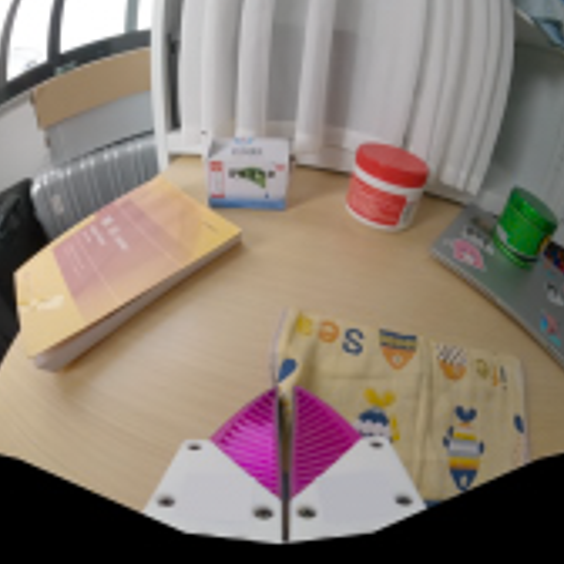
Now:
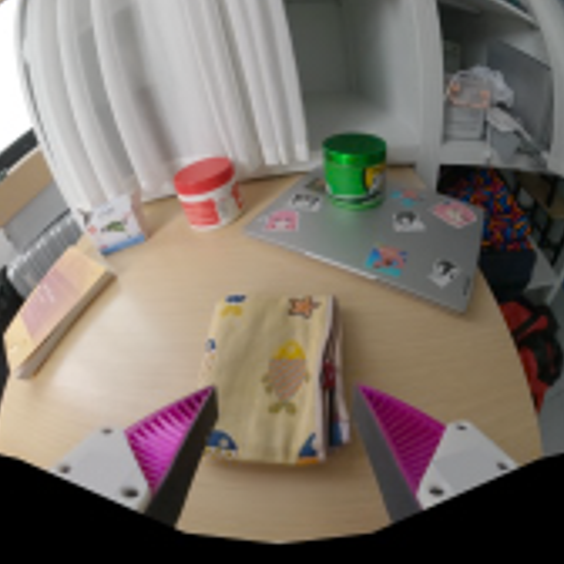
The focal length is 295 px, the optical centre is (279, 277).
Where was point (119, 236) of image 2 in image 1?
[251, 190]
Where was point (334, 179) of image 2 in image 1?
[512, 230]
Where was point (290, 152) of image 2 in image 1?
[467, 180]
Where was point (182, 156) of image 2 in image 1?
[351, 128]
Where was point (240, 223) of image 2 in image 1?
[410, 235]
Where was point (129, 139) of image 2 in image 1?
[308, 77]
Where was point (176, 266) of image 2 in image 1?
[345, 263]
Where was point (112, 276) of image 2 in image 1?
[238, 244]
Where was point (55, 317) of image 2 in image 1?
[131, 277]
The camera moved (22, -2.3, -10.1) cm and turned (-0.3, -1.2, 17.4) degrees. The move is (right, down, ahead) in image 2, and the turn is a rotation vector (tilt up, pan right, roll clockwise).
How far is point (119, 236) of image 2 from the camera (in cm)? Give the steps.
Same point in image 1: (251, 190)
Lens distortion: too large to triangulate
Estimated depth ≈ 45.6 cm
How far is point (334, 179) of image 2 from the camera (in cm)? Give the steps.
Same point in image 1: (512, 230)
Lens distortion: too large to triangulate
Estimated depth ≈ 39.4 cm
